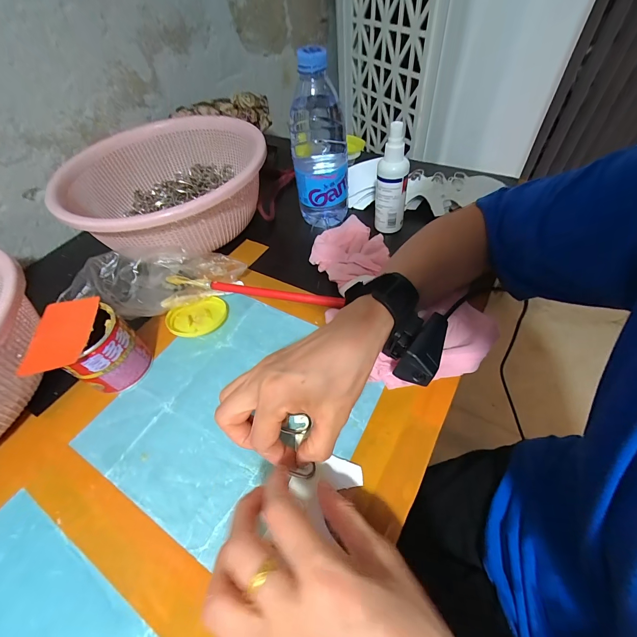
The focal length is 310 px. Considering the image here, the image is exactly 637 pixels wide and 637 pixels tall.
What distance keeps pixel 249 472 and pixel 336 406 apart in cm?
10.3

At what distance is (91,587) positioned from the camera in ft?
0.727

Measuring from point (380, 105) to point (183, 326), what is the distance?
0.684 metres

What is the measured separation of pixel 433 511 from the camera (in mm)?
386

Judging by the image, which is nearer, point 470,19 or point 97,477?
point 97,477

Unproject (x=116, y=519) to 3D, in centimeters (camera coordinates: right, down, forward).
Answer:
(-16.3, 16.1, 24.9)

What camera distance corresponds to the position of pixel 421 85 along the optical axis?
57.4 centimetres

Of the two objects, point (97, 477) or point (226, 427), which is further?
point (97, 477)

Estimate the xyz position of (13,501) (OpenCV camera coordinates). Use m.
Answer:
(-0.260, 0.156, 0.263)

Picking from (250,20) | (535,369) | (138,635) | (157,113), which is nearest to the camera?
(138,635)

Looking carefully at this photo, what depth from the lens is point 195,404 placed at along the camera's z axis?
30.2 centimetres

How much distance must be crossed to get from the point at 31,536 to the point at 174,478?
0.114m

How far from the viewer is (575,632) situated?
0.254 meters

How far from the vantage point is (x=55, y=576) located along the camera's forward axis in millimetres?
228

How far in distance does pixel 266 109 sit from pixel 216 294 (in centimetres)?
43.4

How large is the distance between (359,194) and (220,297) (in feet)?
0.855

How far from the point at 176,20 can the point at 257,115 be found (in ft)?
0.663

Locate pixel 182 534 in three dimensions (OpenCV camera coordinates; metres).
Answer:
(-0.104, 0.166, 0.238)

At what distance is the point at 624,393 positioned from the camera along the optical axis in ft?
0.671

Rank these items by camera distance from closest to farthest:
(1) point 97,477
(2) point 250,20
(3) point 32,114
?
(1) point 97,477 → (3) point 32,114 → (2) point 250,20

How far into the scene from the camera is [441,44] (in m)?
0.476

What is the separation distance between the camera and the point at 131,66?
0.497m

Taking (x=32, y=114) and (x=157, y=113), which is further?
(x=157, y=113)
